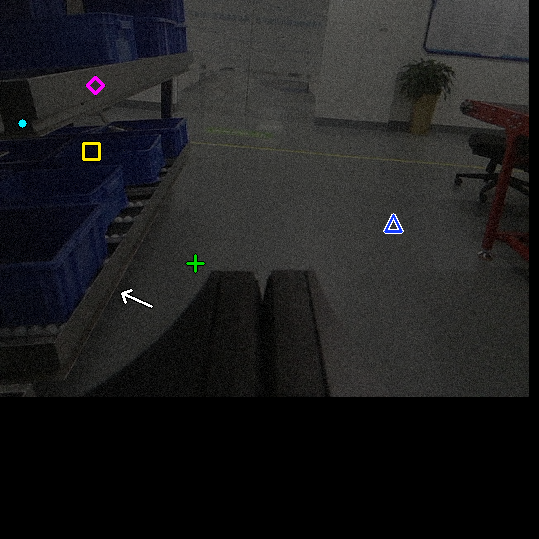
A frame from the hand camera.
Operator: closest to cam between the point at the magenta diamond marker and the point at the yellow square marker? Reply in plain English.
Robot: Between the point at the magenta diamond marker and the point at the yellow square marker, the one more in the foreground is the point at the magenta diamond marker.
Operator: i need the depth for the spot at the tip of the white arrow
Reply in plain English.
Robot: The depth at the spot at the tip of the white arrow is 1.65 m.
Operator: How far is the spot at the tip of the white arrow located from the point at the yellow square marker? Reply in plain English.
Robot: Going straight from the spot at the tip of the white arrow to the point at the yellow square marker covers 0.84 m.
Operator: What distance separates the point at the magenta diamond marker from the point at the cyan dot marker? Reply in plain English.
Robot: Straight-line distance, the point at the magenta diamond marker to the point at the cyan dot marker: 0.32 m.
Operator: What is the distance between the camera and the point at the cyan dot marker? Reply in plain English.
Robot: Relative to the camera, the point at the cyan dot marker sits at a depth of 0.73 m.
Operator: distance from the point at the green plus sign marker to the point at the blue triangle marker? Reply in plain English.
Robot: As the crow flies, the point at the green plus sign marker to the point at the blue triangle marker is 1.29 m.
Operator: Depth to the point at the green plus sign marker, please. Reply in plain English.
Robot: Looking through the camera, the point at the green plus sign marker is about 1.90 m away.
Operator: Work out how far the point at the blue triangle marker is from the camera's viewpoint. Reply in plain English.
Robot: The estimated depth of the point at the blue triangle marker from the camera is 2.51 m.
